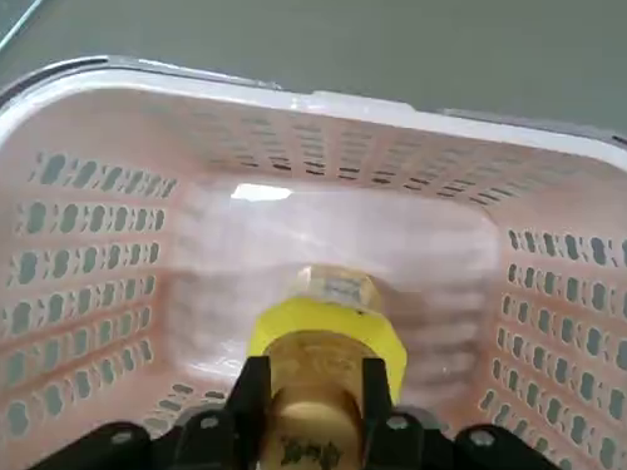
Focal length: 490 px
Query: What depth would a depth sensor at the camera report for the spot at (58, 455)? Tell me briefly.
Result: The spot at (58, 455) is at a depth of 10.2 cm.
Query: i need the depth for the spot at (454, 267)
Tell me briefly.
Result: The camera depth at the spot at (454, 267) is 34.5 cm.
Query: What is the distance between the camera and the spot at (485, 26)? Answer in a sentence.
Result: In camera coordinates, the spot at (485, 26) has a depth of 34.5 cm.
Query: Work out whether the spot at (329, 64) or the spot at (97, 323) is the more distant one. Answer in a sentence.
Result: Seen from the camera, of the spot at (329, 64) and the spot at (97, 323) the further one is the spot at (329, 64).
Query: Estimate the distance between the camera and the spot at (113, 438). Answer in a sentence.
Result: The estimated depth of the spot at (113, 438) from the camera is 10.5 cm.
Query: Is the spot at (103, 266) more than 50 cm from where the picture was taken? Return a boolean.
Result: False
